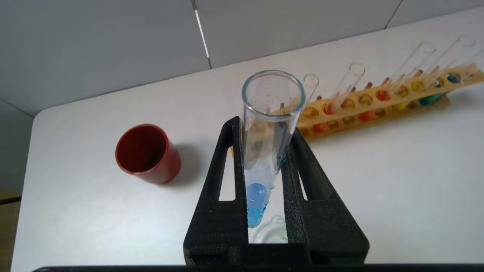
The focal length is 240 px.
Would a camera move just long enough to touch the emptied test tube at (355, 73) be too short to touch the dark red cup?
yes

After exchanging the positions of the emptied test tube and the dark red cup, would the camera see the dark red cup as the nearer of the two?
yes

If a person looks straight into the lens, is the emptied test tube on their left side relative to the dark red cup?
yes

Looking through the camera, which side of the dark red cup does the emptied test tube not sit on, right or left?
left

